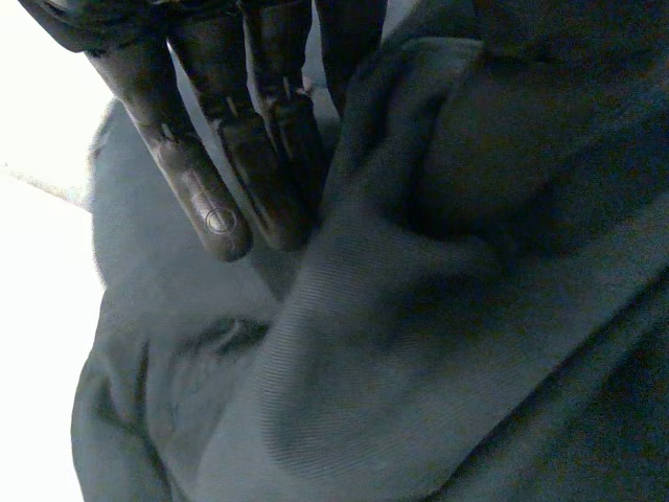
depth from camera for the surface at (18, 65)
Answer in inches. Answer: 16.0in.
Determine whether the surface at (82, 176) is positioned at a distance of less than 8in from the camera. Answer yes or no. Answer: No.
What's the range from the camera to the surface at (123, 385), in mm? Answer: 216mm.
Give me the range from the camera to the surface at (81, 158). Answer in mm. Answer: 449mm.
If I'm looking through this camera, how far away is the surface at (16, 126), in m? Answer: 0.422m.
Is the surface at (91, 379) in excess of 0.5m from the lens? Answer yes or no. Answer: No.
